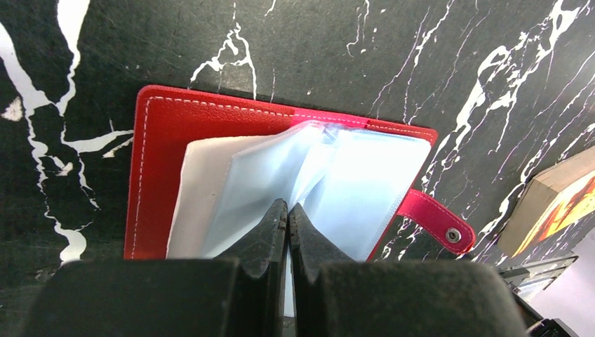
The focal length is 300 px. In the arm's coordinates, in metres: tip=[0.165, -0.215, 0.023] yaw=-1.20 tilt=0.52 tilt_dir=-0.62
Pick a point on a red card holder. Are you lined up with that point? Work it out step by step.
Red card holder: at (184, 116)
Going straight down, the gripper lands at: (279, 196)
Error right in the picture ≈ -0.038 m
Error up in the picture ≈ 0.053 m
Picture right, in the arm's axes = (cos(yaw), sin(yaw)) = (cos(-1.20), sin(-1.20)) = (0.362, -0.932)
Picture up, in the arm's axes = (-sin(yaw), cos(yaw)) = (0.932, 0.362)
Move = error right × picture right + error up × picture up = -0.038 × (0.362, -0.932) + 0.053 × (0.932, 0.362) = (0.036, 0.055) m
New position = tip + move = (0.165, -0.215) + (0.036, 0.055) = (0.201, -0.160) m
Distance to move = √(0.036² + 0.055²) = 0.066 m
Lined up (within 0.02 m)? 0.066 ≥ 0.02, so no
